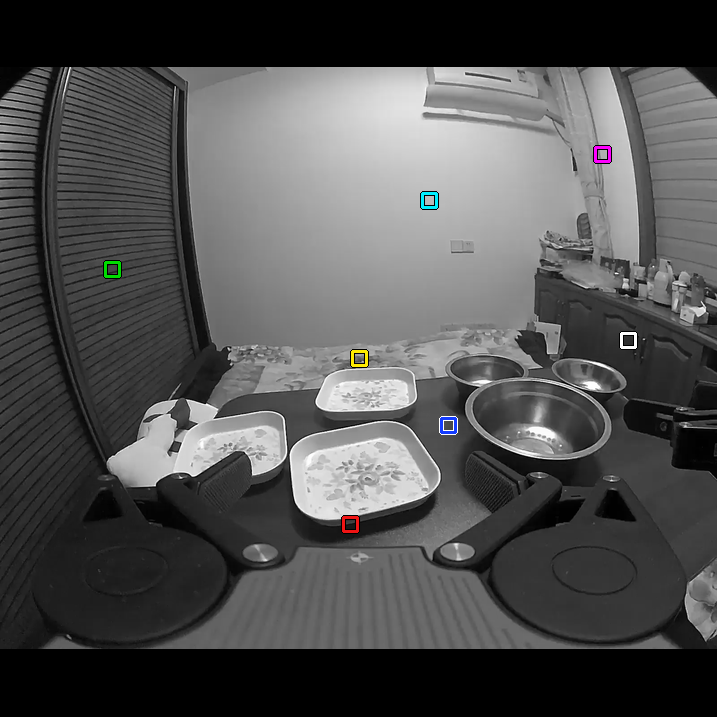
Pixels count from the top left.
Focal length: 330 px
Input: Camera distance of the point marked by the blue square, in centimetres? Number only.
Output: 44
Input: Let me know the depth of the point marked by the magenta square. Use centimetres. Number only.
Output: 141
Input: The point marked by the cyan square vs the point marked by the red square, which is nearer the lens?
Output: point marked by the red square
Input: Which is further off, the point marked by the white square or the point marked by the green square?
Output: point marked by the white square
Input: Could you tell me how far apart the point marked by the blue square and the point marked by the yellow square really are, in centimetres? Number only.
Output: 105
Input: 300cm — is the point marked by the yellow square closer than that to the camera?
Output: yep
